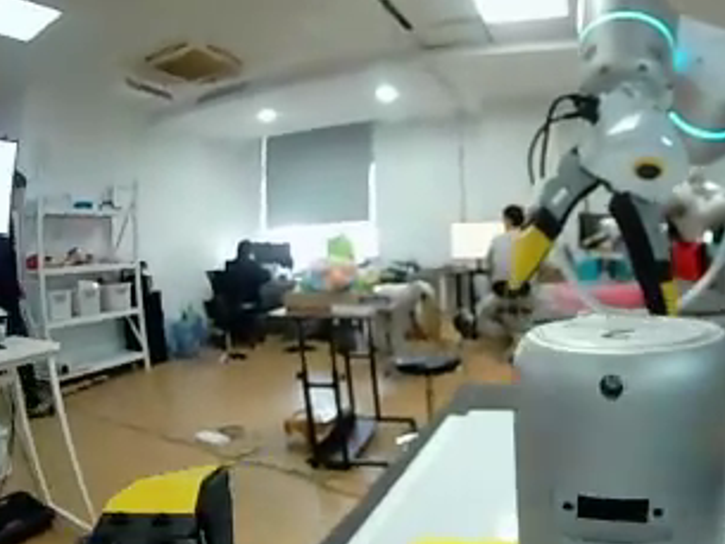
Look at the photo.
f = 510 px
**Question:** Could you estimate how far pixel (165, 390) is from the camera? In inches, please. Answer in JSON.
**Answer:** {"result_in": 149.4}

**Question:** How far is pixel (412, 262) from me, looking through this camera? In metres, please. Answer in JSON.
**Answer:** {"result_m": 5.355}

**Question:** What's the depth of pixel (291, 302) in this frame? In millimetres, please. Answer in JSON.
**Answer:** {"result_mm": 2235}

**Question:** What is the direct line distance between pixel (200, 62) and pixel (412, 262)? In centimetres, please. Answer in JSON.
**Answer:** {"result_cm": 295.6}

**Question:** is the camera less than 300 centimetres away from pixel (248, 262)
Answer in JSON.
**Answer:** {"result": false}

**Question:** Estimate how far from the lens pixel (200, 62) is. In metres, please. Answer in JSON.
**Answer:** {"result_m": 3.910}

